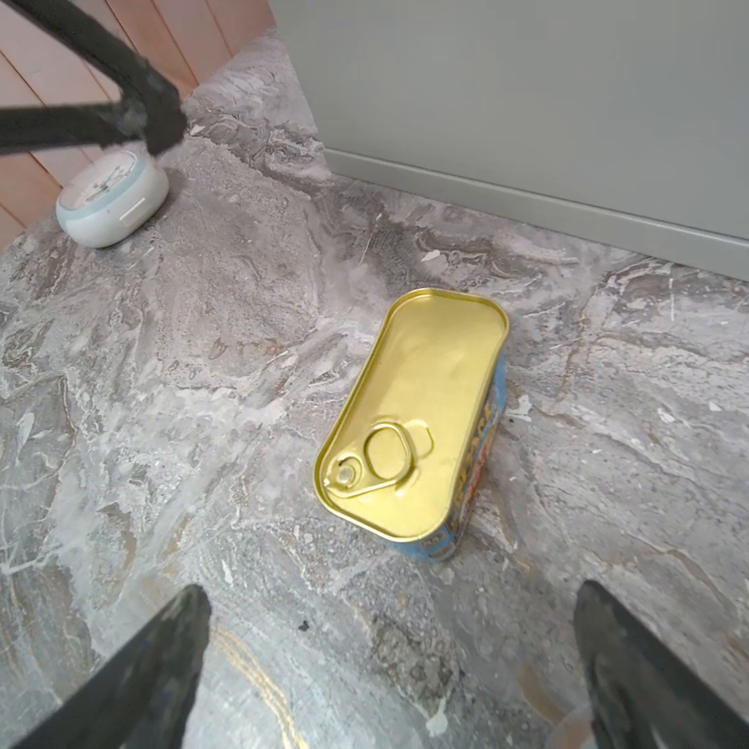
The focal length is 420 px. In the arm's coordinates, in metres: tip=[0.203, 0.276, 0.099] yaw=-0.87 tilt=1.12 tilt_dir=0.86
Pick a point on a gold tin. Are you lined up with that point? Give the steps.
Gold tin: pixel (413, 422)
Where the gripper would land, going straight down: (448, 638)
Offset right in the image ~ 0.000 m
Offset up in the image ~ 0.063 m
Image right, in the arm's axes = (cos(yaw), sin(yaw)) = (cos(-0.87), sin(-0.87)) = (0.645, -0.764)
Image up, in the arm's axes = (-sin(yaw), cos(yaw)) = (0.764, 0.645)
Move = offset right * image right + offset up * image up = 0.000 * (0.645, -0.764) + 0.063 * (0.764, 0.645) = (0.048, 0.041) m
Goal = tip + move = (0.203, 0.276) + (0.048, 0.041) = (0.251, 0.317) m
Distance to move = sqrt(0.048**2 + 0.041**2) = 0.063 m
Lined up (within 0.02 m)? 0.063 >= 0.02, so no
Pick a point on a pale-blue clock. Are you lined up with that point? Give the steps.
Pale-blue clock: pixel (112, 198)
Where the gripper would land, going straight down: (448, 638)
Offset right in the image ~ -0.269 m
Offset up in the image ~ 0.324 m
Image right, in the arm's axes = (cos(yaw), sin(yaw)) = (cos(-0.87), sin(-0.87)) = (0.645, -0.764)
Image up, in the arm's axes = (-sin(yaw), cos(yaw)) = (0.764, 0.645)
Move = offset right * image right + offset up * image up = -0.269 * (0.645, -0.764) + 0.324 * (0.764, 0.645) = (0.074, 0.414) m
Goal = tip + move = (0.203, 0.276) + (0.074, 0.414) = (0.277, 0.690) m
Distance to move = sqrt(0.074**2 + 0.414**2) = 0.421 m
Lined up (within 0.02 m)? 0.421 >= 0.02, so no
